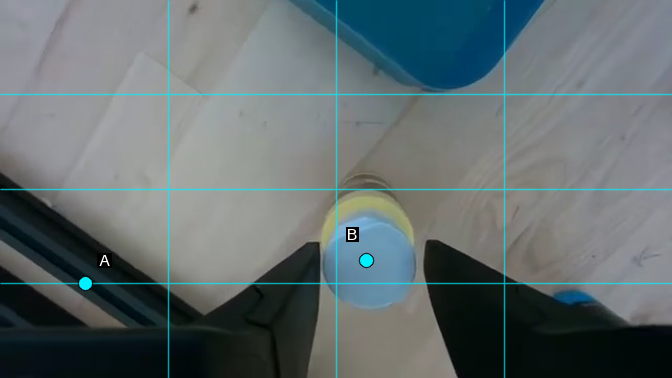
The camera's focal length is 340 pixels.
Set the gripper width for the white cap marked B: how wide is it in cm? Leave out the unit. 2.6
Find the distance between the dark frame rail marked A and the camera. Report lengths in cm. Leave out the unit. 19.3
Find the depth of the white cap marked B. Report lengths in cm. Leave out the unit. 9.5
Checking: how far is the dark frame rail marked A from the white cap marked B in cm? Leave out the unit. 18.5
